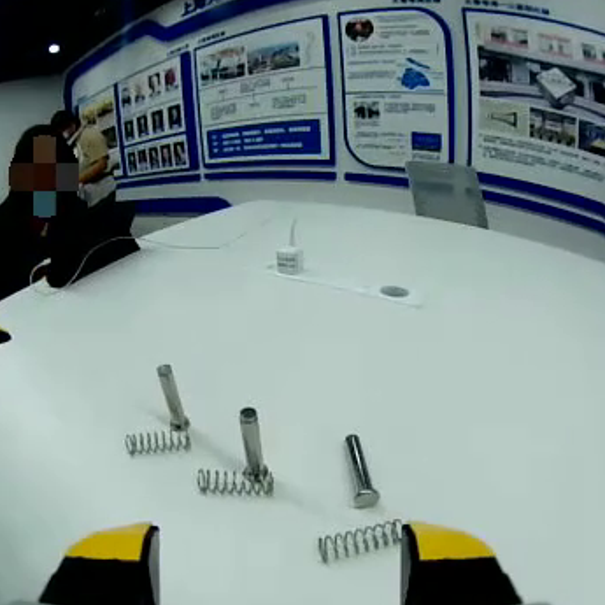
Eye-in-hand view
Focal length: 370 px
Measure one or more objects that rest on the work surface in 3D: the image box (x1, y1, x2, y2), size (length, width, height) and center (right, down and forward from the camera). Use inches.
1. metal pin: [240, 407, 268, 479], [0.5, 0.4, 2.2], [-1.3, 3.7, 8.8] in

